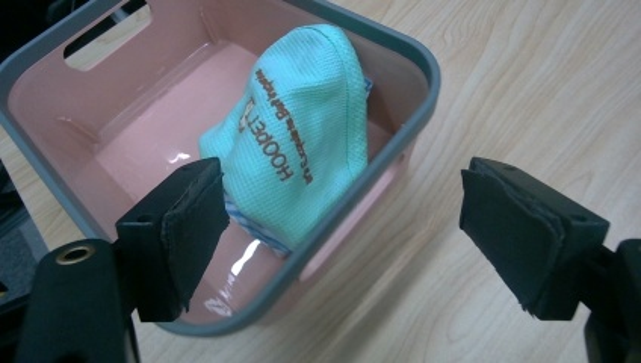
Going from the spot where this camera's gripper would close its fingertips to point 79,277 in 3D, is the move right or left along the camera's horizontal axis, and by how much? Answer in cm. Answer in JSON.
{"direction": "left", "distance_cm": 5.5}

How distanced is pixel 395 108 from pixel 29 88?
0.290 meters

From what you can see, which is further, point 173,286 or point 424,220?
point 424,220

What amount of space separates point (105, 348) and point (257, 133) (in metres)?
0.151

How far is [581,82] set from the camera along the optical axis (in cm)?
26.1

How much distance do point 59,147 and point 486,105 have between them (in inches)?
13.65

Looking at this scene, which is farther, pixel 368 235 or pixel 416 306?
pixel 368 235

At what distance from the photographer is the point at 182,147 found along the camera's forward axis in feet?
0.940

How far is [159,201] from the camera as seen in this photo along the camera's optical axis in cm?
7.6

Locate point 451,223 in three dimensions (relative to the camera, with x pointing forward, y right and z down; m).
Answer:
(0.226, 0.090, 0.029)

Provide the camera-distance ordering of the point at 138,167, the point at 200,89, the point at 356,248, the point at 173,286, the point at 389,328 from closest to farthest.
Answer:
1. the point at 173,286
2. the point at 389,328
3. the point at 356,248
4. the point at 138,167
5. the point at 200,89

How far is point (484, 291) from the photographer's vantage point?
0.205 meters

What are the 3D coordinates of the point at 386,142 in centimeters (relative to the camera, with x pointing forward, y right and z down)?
(25.6, 5.1, -3.0)

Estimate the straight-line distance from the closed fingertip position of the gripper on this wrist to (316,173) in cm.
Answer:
10.0

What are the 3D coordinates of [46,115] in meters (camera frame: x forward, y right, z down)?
(0.275, -0.232, -0.056)

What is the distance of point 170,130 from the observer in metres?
0.297

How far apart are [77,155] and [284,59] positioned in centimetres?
20.6

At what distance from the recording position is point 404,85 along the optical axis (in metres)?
0.206

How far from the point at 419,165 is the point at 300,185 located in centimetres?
10.1

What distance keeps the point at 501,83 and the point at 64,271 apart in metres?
0.305

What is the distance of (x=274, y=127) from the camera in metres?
0.189

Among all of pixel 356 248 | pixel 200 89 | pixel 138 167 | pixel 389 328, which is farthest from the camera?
pixel 200 89

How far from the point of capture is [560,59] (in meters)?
0.274

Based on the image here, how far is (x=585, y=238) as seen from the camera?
0.216 feet

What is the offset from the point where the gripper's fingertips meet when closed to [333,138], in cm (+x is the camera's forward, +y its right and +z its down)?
(10.4, -0.2, -3.0)

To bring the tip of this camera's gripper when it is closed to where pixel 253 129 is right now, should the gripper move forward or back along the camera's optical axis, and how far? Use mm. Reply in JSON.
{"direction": "forward", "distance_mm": 80}

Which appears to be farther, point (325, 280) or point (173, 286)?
point (325, 280)
